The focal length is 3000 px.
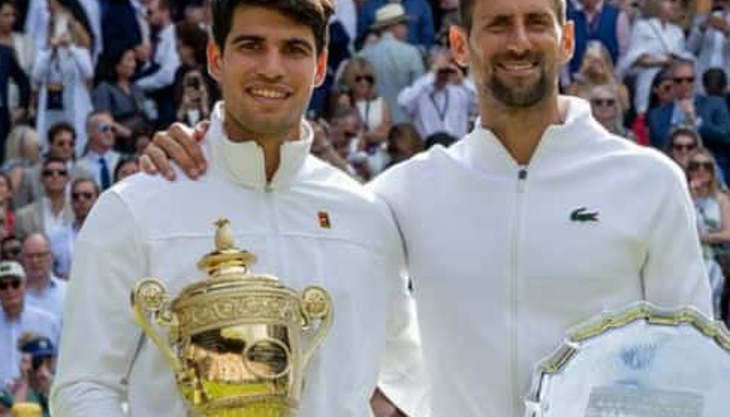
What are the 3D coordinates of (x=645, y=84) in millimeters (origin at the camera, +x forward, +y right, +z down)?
(22187, 2075, -919)

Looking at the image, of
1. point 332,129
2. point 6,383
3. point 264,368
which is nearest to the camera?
point 264,368

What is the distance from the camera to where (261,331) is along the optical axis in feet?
24.2

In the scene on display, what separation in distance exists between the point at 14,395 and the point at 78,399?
9128 millimetres

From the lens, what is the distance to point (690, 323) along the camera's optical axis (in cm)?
781

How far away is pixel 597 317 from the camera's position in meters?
7.82

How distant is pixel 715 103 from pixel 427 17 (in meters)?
2.68

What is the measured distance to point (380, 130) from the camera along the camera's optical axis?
20819 mm

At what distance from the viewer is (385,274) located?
7.94 m

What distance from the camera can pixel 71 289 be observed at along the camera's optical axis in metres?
7.71

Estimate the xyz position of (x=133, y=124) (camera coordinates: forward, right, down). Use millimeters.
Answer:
(20861, -1606, -582)

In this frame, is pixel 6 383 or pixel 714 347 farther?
pixel 6 383

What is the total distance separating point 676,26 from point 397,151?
3731mm

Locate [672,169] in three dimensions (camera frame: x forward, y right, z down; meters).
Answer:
(8.06, 0.83, -0.10)

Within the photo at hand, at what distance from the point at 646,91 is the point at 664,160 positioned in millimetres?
14062

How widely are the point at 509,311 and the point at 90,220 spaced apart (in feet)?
3.77

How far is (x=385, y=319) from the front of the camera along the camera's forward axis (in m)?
7.93

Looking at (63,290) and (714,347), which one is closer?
(714,347)

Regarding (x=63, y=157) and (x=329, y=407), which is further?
(x=63, y=157)

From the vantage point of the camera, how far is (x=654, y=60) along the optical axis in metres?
22.3

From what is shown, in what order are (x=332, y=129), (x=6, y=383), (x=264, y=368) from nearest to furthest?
1. (x=264, y=368)
2. (x=6, y=383)
3. (x=332, y=129)

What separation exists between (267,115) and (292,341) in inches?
25.2

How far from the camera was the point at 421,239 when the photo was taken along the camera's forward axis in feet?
26.6
